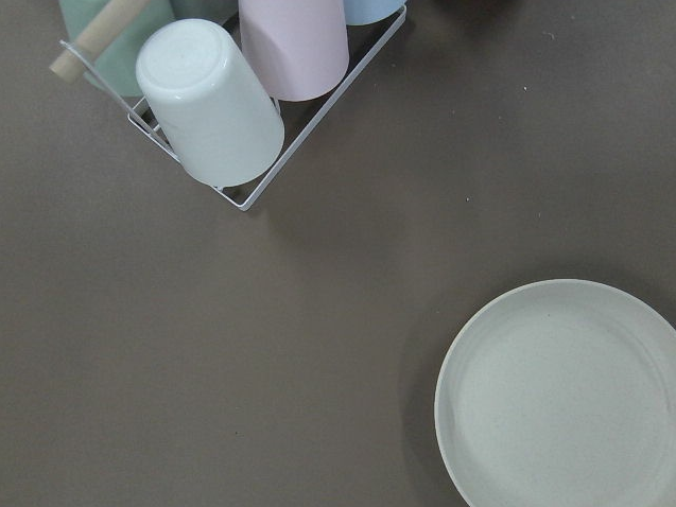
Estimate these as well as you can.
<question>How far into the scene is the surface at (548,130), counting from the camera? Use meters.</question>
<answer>0.415 meters.</answer>
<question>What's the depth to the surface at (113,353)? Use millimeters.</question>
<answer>401 millimeters.</answer>
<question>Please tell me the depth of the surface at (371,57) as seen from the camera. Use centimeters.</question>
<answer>42.9 centimeters.</answer>
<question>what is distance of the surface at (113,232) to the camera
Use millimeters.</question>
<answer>417 millimeters.</answer>
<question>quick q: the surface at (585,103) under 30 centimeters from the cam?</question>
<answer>Nope.</answer>
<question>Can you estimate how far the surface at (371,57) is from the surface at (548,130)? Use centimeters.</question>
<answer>16.2 centimeters.</answer>
